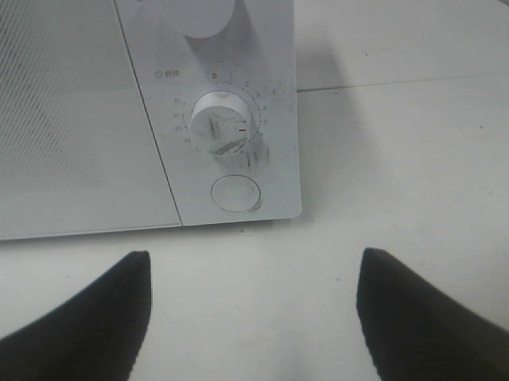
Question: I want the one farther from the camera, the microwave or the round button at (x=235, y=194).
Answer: round button

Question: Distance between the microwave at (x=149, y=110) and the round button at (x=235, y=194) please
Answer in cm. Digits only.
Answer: 8.6

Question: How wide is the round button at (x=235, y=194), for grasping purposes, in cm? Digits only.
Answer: 3.6

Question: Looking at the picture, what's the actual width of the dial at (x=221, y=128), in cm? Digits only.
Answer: 3.8

